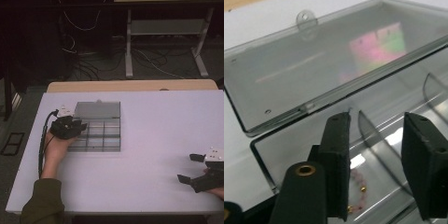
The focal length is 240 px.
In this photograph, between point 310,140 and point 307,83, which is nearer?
point 310,140

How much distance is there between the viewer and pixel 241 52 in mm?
222

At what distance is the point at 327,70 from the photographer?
8.02 inches

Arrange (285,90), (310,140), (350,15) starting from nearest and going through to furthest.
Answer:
(310,140)
(285,90)
(350,15)

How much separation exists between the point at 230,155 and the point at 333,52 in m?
0.120

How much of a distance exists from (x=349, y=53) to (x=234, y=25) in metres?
0.122

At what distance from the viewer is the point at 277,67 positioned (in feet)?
0.684

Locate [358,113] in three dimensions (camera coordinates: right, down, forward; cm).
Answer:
(1.4, 0.1, 15.0)

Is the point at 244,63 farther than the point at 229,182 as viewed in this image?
Yes

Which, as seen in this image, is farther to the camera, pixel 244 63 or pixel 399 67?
pixel 244 63

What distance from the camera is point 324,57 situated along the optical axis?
0.213 meters

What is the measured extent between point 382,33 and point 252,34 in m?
0.125

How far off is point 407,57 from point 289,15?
15.7cm

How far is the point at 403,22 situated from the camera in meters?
0.238

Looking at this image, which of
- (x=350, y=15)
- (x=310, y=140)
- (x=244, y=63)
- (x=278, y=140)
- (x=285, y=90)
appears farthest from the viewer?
(x=350, y=15)

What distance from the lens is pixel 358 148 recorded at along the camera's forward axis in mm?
159

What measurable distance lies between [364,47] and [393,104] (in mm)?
74

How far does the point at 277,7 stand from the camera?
0.869ft

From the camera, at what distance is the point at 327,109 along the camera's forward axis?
130 millimetres

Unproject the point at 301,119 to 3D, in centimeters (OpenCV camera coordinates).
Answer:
(-1.7, 0.4, 12.3)

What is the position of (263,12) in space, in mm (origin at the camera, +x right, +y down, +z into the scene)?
(-76, -104, 259)

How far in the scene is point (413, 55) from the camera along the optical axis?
148 mm

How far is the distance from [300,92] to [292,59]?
1.58 inches
